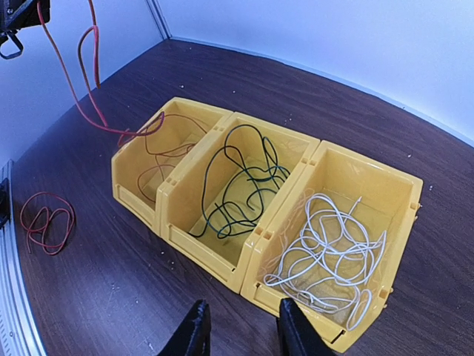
How far would the fingers have to move in a straight line to touch the yellow bin at [338, 172]? Answer: About 218mm
